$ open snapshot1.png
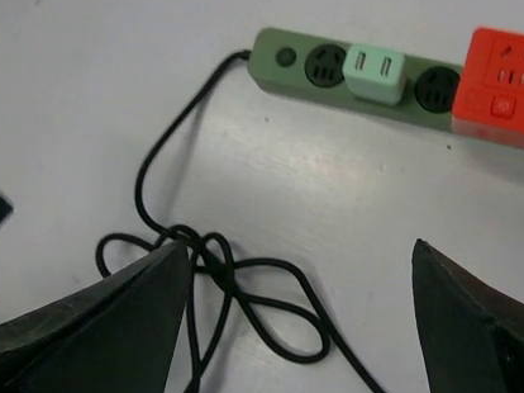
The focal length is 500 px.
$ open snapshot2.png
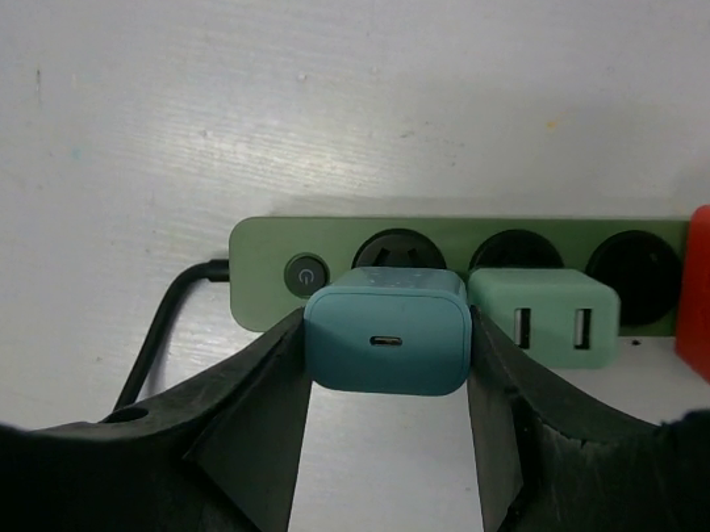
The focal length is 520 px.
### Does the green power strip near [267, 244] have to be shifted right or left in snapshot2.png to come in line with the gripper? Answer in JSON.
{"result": "right"}

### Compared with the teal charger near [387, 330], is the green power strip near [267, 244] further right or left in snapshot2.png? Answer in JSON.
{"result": "left"}

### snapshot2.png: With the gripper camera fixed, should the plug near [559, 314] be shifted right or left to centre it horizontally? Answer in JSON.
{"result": "left"}

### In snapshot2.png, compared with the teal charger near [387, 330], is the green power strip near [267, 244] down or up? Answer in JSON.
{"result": "up"}

